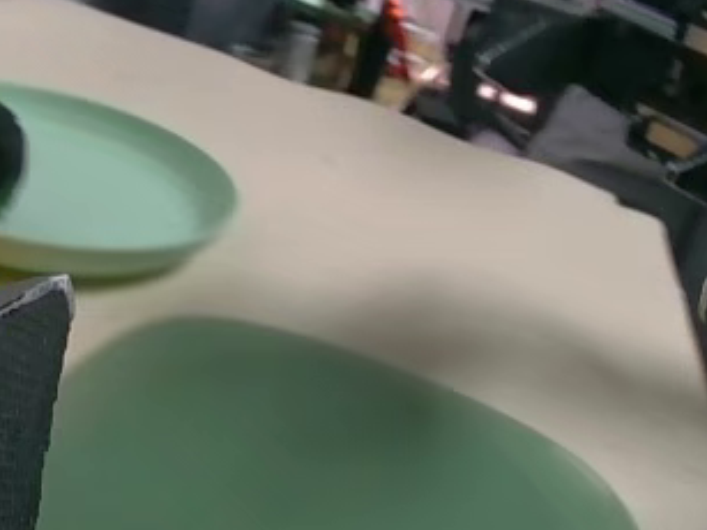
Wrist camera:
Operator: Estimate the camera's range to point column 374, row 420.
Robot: ~34.4 centimetres
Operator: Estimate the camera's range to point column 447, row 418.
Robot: ~36.3 centimetres
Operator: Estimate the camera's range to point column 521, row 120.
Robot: ~32.7 centimetres
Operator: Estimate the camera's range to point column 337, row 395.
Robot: ~35.1 centimetres
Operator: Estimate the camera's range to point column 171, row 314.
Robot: ~36.9 centimetres
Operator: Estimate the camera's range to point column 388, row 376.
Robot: ~37.6 centimetres
